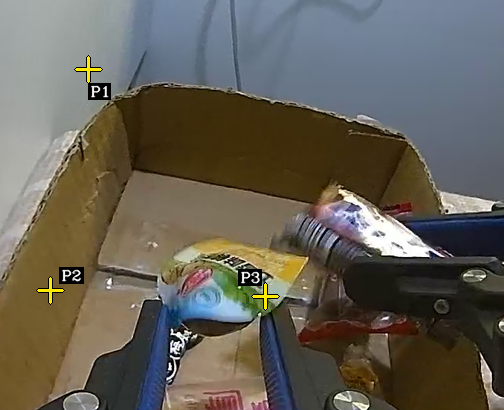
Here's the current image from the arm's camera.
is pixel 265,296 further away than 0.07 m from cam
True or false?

True

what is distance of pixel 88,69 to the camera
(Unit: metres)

0.390 m

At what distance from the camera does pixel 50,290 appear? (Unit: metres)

0.176 m

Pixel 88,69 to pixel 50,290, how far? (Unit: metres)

0.273 m

